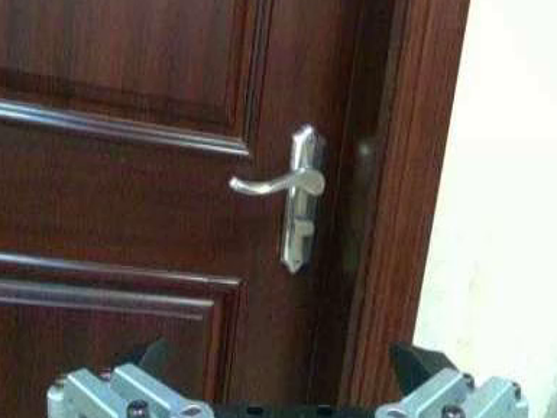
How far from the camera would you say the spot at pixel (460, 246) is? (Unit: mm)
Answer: About 573 mm
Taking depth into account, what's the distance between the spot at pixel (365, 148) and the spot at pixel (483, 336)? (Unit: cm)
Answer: About 23.6 cm
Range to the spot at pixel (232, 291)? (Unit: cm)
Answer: About 61.4 cm
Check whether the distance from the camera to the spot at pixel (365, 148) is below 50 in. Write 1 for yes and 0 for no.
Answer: 1
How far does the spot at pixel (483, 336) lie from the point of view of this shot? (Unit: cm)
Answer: About 60.1 cm
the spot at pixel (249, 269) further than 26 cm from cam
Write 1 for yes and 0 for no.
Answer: 1
